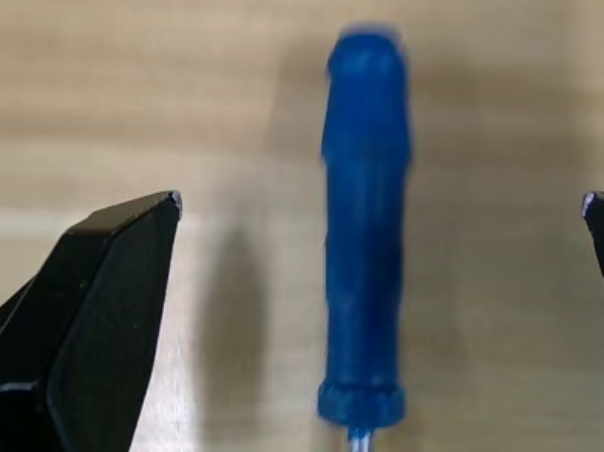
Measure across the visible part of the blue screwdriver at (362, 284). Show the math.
Real size ~ 1.5 cm
Opposite edges: (326, 284), (400, 285)
Size in the image = sqrt((400 - 326)**2 + (285 - 284)**2) = 74 px
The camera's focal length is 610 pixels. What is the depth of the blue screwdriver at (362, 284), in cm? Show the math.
Distance from the camera = focal length * real size / size in the image = 610 * 1.5 / 74 = 12.4 cm
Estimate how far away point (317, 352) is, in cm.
13.4
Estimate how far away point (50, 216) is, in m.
0.142
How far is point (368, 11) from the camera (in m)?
0.153
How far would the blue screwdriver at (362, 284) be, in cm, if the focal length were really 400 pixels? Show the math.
Distance from the camera = focal length * real size / size in the image = 400 * 1.5 / 74 = 8.1 cm
